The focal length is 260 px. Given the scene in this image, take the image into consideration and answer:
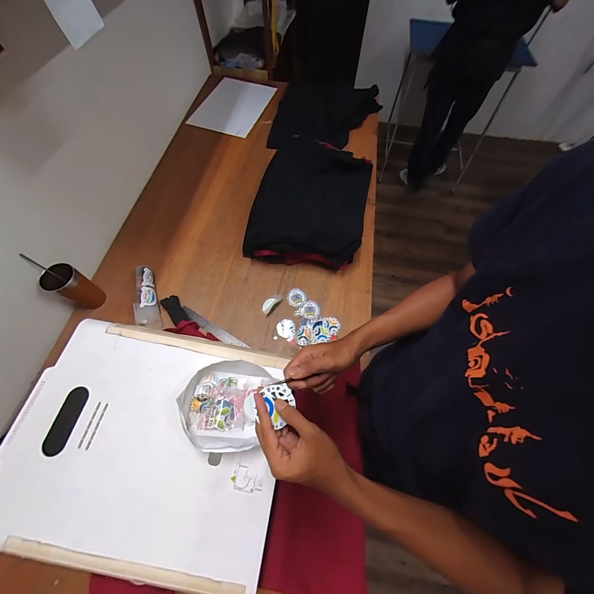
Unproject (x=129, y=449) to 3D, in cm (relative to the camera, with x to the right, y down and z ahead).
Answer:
(-31.8, 29.0, 48.8)

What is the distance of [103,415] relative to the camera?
51.0 centimetres

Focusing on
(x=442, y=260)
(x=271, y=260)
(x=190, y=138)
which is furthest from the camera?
(x=442, y=260)

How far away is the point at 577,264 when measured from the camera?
208 millimetres

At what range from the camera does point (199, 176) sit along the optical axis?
39.93 inches

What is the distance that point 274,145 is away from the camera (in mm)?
1100

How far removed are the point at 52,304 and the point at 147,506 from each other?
86.3 centimetres

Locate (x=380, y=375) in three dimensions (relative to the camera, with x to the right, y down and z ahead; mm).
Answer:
(161, 151, 496)

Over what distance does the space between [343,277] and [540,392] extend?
2.140 feet

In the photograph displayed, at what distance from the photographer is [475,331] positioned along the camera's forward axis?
303mm

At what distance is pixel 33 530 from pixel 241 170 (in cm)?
110.3

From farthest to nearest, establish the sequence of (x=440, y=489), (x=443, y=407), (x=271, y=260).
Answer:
(x=271, y=260)
(x=440, y=489)
(x=443, y=407)

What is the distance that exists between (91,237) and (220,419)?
1077 millimetres

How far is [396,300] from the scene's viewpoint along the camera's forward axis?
1.690 metres

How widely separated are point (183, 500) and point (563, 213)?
0.662 meters

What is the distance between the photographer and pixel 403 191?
2.090 metres

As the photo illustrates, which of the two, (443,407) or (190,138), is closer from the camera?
(443,407)

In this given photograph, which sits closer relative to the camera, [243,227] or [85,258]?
[243,227]

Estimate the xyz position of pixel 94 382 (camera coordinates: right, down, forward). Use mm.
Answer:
(-419, 177, 531)

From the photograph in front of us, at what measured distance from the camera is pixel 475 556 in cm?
28.3

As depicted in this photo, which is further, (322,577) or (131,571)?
(322,577)

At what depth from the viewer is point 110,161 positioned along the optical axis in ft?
4.002

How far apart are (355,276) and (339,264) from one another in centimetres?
7.2
